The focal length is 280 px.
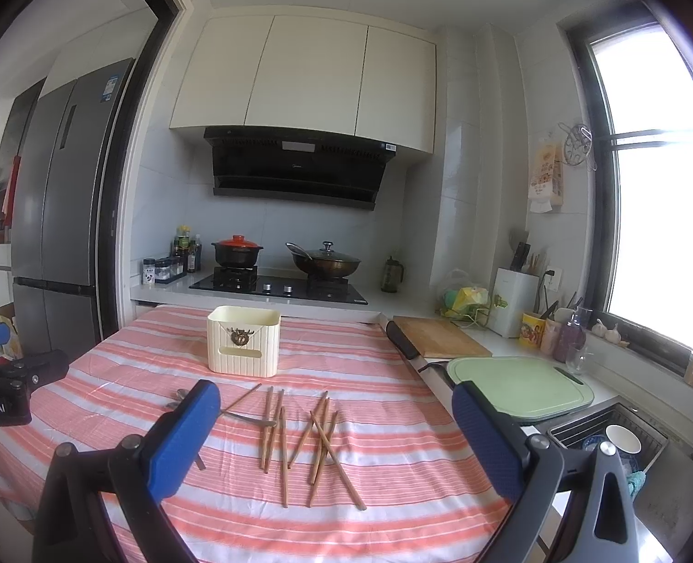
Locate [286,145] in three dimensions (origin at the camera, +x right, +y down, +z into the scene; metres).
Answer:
(-0.276, -0.652, 1.208)

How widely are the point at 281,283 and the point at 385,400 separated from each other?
2.934 feet

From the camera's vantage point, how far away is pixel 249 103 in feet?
3.409

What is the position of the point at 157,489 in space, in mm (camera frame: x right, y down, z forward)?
(-53, 58, 49)

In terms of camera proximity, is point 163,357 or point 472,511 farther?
point 163,357

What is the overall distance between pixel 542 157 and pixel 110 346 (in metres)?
1.603

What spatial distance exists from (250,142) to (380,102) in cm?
63.6

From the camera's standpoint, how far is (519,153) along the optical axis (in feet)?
3.176

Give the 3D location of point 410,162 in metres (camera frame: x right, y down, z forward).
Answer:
(0.359, -0.663, 1.449)

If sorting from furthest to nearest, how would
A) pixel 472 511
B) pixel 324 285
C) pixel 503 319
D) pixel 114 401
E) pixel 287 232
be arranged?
pixel 287 232 → pixel 324 285 → pixel 503 319 → pixel 114 401 → pixel 472 511

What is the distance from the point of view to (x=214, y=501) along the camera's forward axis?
23.9 cm

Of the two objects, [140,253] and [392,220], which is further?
[392,220]

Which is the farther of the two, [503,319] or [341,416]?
[503,319]

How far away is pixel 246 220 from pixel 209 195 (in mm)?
279

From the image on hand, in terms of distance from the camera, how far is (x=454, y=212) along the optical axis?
1.153 m

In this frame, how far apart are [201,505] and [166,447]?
0.297 meters

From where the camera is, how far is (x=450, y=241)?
117.0cm

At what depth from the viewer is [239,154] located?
1.235 meters

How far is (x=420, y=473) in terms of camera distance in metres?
0.345

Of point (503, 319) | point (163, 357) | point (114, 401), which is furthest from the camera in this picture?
point (503, 319)

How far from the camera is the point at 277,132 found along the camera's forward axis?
1099 millimetres

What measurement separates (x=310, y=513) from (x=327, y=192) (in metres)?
1.405

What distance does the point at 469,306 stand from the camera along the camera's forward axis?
39.33 inches
